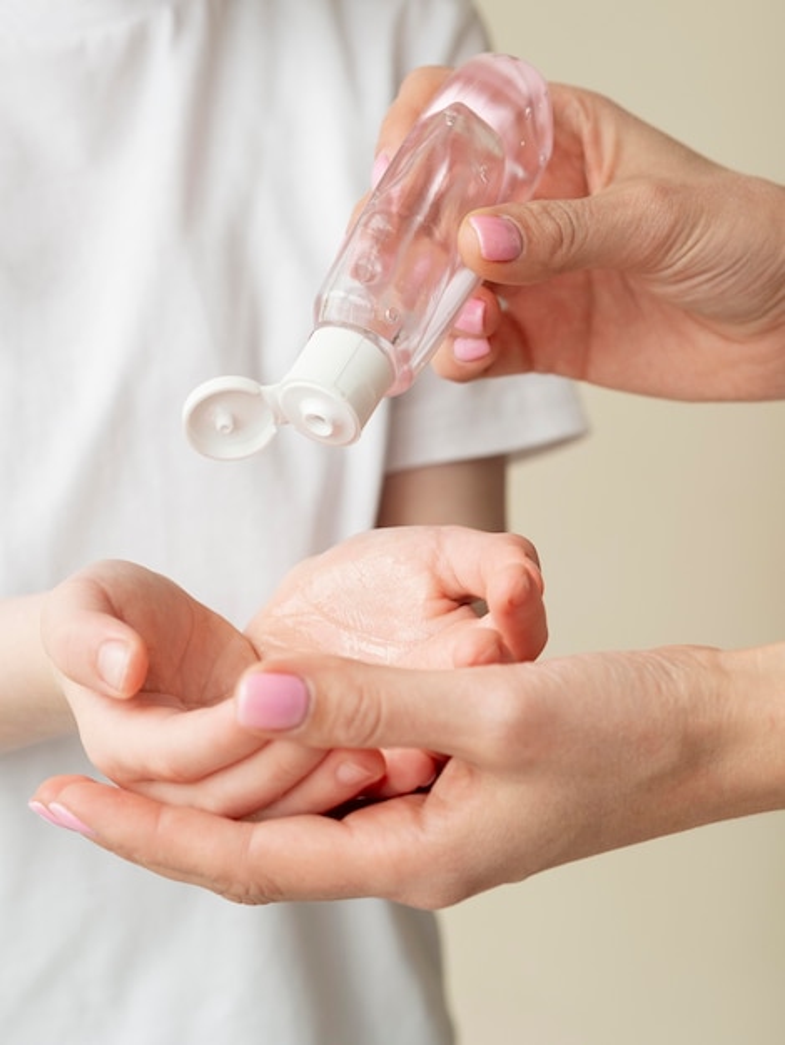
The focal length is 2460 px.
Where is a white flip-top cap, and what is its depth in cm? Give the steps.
Location: (296, 399)
Edge pixels: (186, 433), (391, 364)
Apparent size = sqrt((391 - 186)**2 + (433 - 364)**2) = 216 px
Actual size ~ 4.7 cm
Distance = focal length * actual size / apparent size = 2460 * 4.7 / 216 = 53.5 cm
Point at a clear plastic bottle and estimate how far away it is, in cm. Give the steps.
Location: (395, 267)
Edge pixels: (244, 454), (535, 70)
Apparent size = sqrt((535 - 244)**2 + (454 - 70)**2) = 482 px
Actual size ~ 11.2 cm
Distance = focal length * actual size / apparent size = 2460 * 11.2 / 482 = 57.2 cm
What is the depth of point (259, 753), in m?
0.52
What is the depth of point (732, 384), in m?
0.70
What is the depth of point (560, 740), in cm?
50.9
